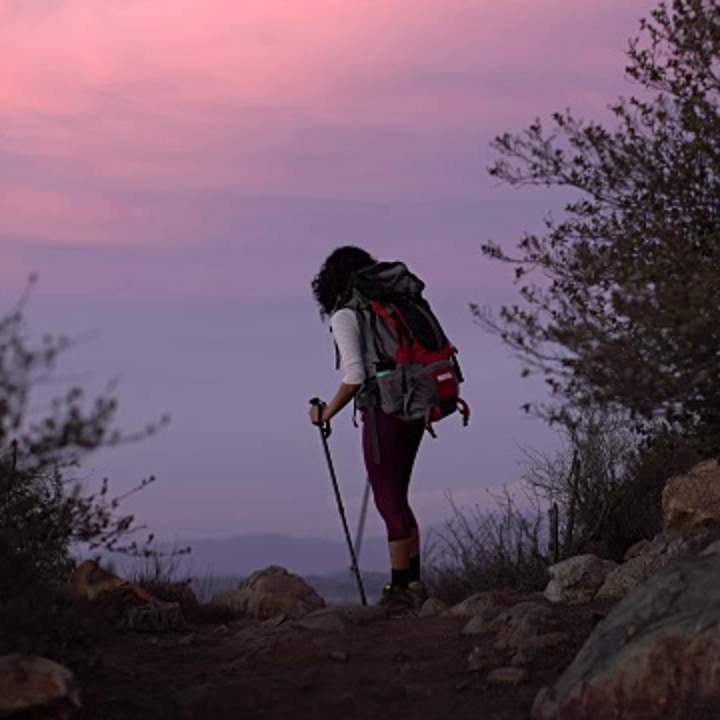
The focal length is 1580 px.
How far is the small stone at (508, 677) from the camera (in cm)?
832.8
